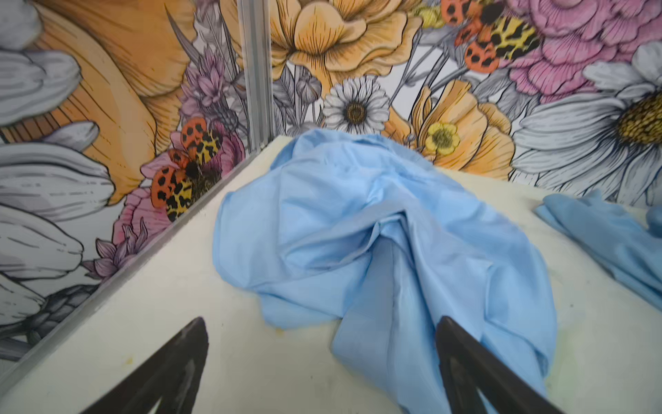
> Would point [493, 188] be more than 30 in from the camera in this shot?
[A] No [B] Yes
[A] No
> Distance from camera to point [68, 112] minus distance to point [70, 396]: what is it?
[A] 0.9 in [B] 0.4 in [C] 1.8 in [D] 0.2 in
[C] 1.8 in
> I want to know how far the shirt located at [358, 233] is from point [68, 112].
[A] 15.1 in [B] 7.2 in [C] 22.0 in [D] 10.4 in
[D] 10.4 in
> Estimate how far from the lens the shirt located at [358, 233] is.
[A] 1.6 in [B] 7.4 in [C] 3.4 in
[B] 7.4 in
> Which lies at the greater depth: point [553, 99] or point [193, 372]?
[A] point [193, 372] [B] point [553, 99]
[B] point [553, 99]
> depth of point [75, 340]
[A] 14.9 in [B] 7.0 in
[B] 7.0 in
